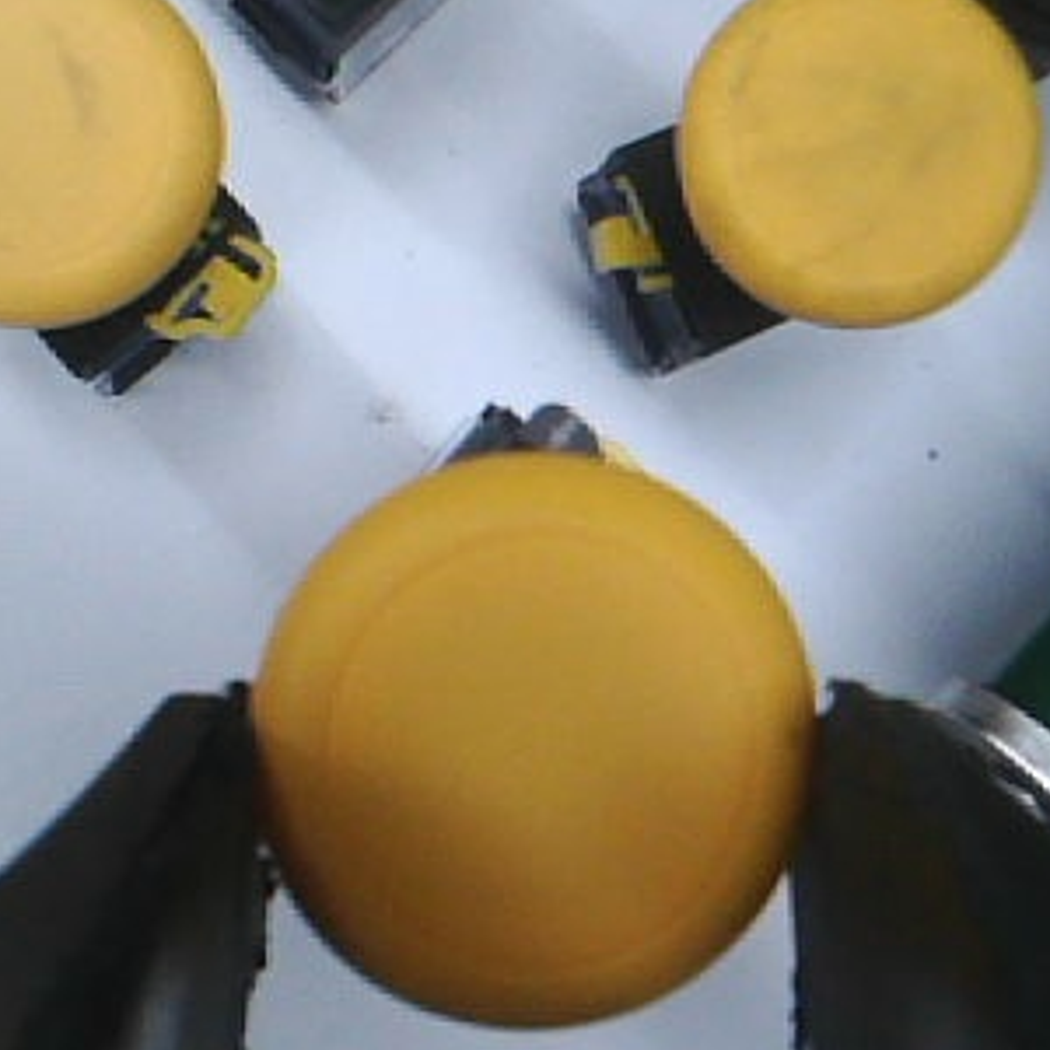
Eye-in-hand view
the yellow button at (537, 687) width: 39 millimeters
the yellow button at (537, 687) distance to camera: 122 millimeters
